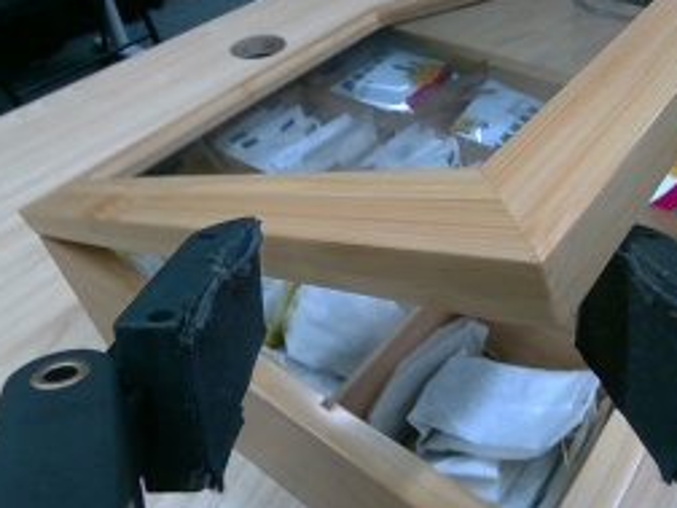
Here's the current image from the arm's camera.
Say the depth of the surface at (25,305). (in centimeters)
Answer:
32.2 cm
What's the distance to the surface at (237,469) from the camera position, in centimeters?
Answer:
23.8 cm
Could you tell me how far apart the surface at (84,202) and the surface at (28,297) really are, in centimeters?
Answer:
13.6 cm
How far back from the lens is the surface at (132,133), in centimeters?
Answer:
44.2 cm
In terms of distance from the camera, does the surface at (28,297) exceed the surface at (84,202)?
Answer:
yes
